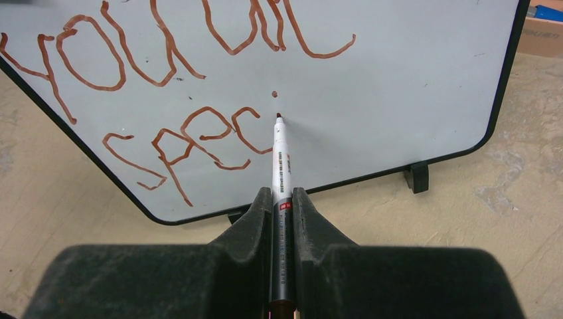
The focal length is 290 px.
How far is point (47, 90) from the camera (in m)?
0.17
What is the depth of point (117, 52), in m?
0.16
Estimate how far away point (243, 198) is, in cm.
25.2
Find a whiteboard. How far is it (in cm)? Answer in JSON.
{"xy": [162, 79], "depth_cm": 17.6}
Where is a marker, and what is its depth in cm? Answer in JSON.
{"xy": [282, 277], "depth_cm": 8.9}
